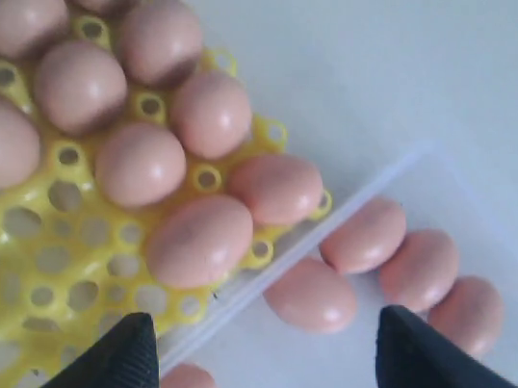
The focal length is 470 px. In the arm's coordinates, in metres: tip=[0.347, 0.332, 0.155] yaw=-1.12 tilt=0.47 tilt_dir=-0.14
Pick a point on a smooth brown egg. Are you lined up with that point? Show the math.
Smooth brown egg: at (313, 298)
Going straight down, the gripper lands at: (194, 287)
Error right in the picture ≈ 0.068 m
Error up in the picture ≈ -0.009 m
Picture right, in the arm's axes = (cos(yaw), sin(yaw)) = (cos(-1.12), sin(-1.12)) = (0.436, -0.900)
Picture up, in the arm's axes = (-sin(yaw), cos(yaw)) = (0.900, 0.436)
Move = error right · picture right + error up · picture up = 0.068 · (0.436, -0.900) + (-0.009) · (0.900, 0.436) = (0.022, -0.065) m
Goal = tip + move = (0.347, 0.332) + (0.022, -0.065) = (0.369, 0.267) m
Length of the move = √(0.022² + (-0.065)²) = 0.069 m
Lined up (within 0.02 m)? 0.069 ≥ 0.02, so no
